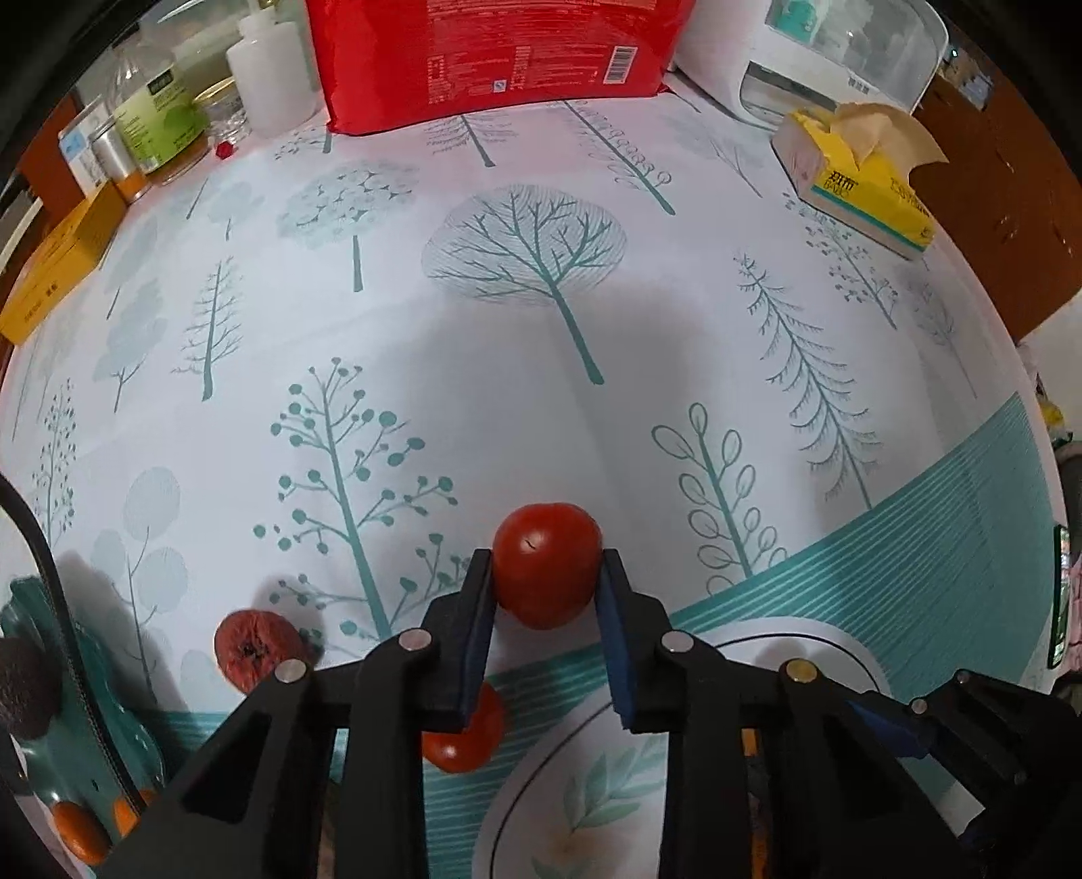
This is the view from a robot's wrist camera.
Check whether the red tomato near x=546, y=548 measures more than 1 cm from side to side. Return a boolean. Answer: true
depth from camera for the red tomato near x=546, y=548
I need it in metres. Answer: about 0.103 m
